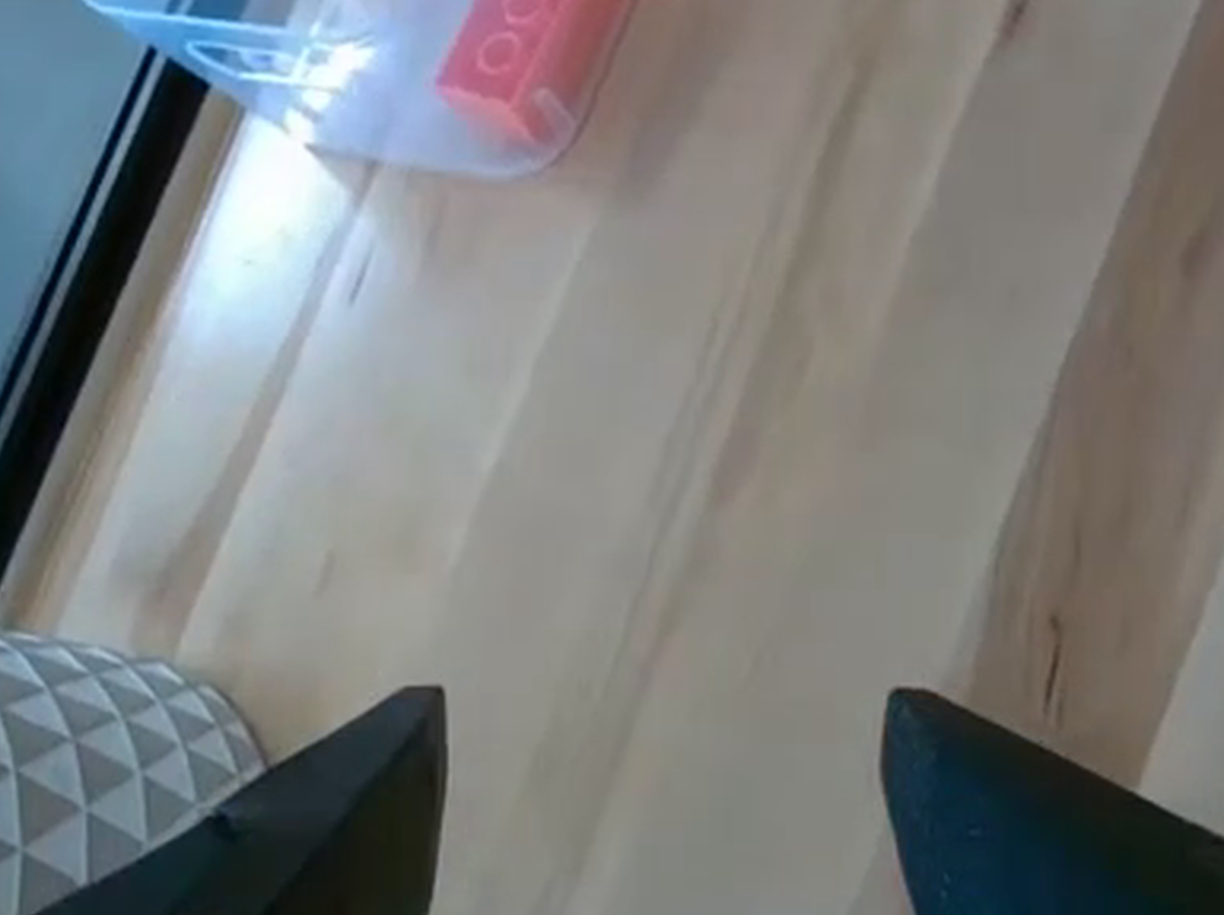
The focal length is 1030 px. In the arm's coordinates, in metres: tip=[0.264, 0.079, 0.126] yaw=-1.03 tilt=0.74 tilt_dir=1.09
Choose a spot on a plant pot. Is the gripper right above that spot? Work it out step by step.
Plant pot: at (33, 754)
Spot straight below the gripper: (899, 790)
Offset right in the image ≈ -0.170 m
Offset up in the image ≈ 0.008 m
Image right, in the arm's axes = (cos(yaw), sin(yaw)) = (cos(-1.03), sin(-1.03)) = (0.515, -0.857)
Image up, in the arm's axes = (-sin(yaw), cos(yaw)) = (0.857, 0.515)
Move = offset right * image right + offset up * image up = -0.170 * (0.515, -0.857) + 0.008 * (0.857, 0.515) = (-0.081, 0.150) m
Target = tip + move = (0.264, 0.079) + (-0.081, 0.150) = (0.183, 0.229) m
Length of the move = sqrt((-0.081)^2 + 0.150^2) = 0.170 m
Lined up (within 0.02 m)? 0.170 >= 0.02, so no
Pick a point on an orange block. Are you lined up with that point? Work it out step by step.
Orange block: at (551, 55)
Spot straight below the gripper: (899, 790)
Offset right in the image ≈ -0.073 m
Offset up in the image ≈ 0.197 m
Image right, in the arm's axes = (cos(yaw), sin(yaw)) = (cos(-1.03), sin(-1.03)) = (0.515, -0.857)
Image up, in the arm's axes = (-sin(yaw), cos(yaw)) = (0.857, 0.515)
Move = offset right * image right + offset up * image up = -0.073 * (0.515, -0.857) + 0.197 * (0.857, 0.515) = (0.131, 0.164) m
Target = tip + move = (0.264, 0.079) + (0.131, 0.164) = (0.395, 0.243) m
Length of the move = sqrt(0.131^2 + 0.164^2) = 0.210 m
Lined up (within 0.02 m)? 0.210 >= 0.02, so no
